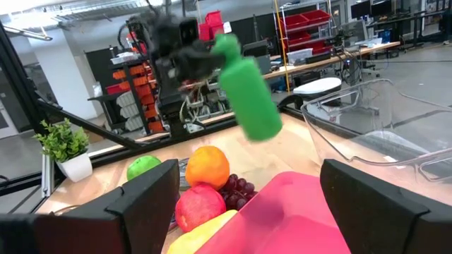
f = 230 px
A speaker who always confuses left and right asks for 'the right one' of the green apple @ (146, 161) and the green bottle @ (241, 78) in this picture. Which do they actually want, the green bottle @ (241, 78) or the green apple @ (146, 161)?
a. the green apple
b. the green bottle
a.
Suppose a bug flipped the camera feed horizontally. Would the green apple @ (146, 161) then show up to the right or left of the green bottle @ (241, 78)?
a. right
b. left
a.
If a fog effect that thickens with distance were added to this image, which of the red apple @ (200, 205) or the green apple @ (146, 161) would stay more clearly visible?
a. the red apple
b. the green apple
a.
